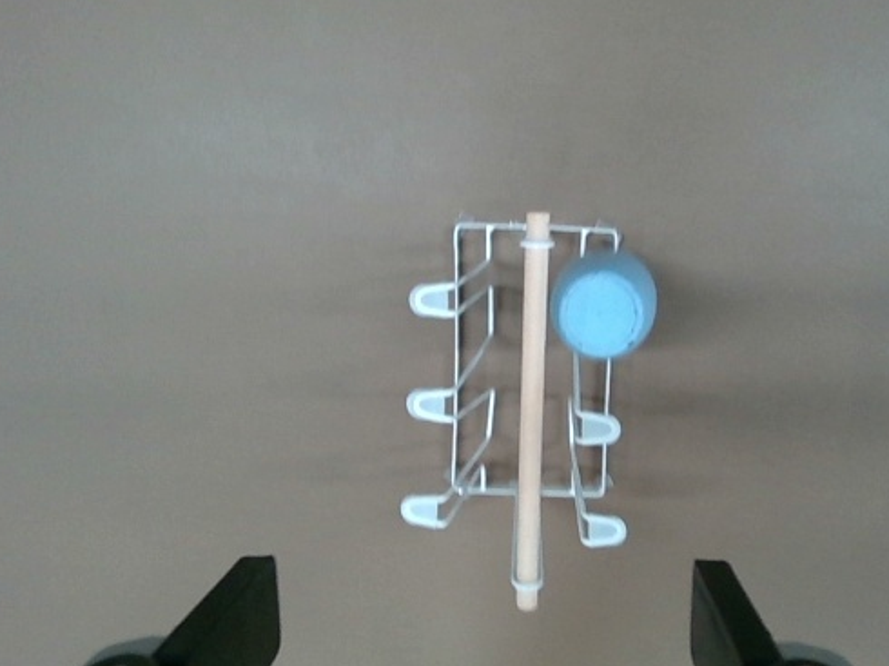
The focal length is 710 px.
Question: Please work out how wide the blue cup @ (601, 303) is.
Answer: 6.6 cm

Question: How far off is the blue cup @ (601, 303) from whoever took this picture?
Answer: 42.7 cm

